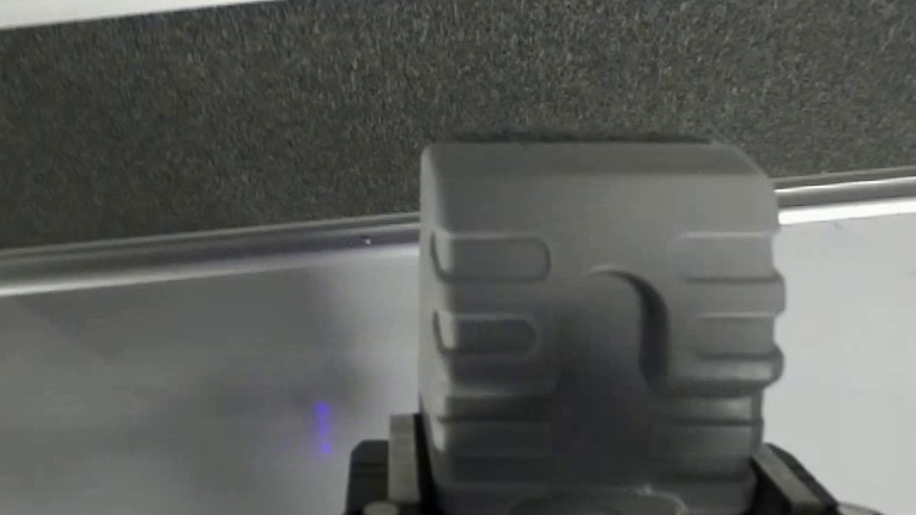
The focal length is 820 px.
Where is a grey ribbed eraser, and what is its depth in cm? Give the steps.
Position in the image: (601, 290)
Opposite edges: (422, 395), (760, 395)
Apparent span = 760 − 422 = 338 px
Physical span ≈ 5.7 cm
Depth = focal length × physical span ÷ apparent span = 820 × 5.7 ÷ 338 = 13.8 cm
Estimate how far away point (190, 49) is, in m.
1.42
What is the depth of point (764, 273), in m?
0.13
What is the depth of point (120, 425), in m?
0.43
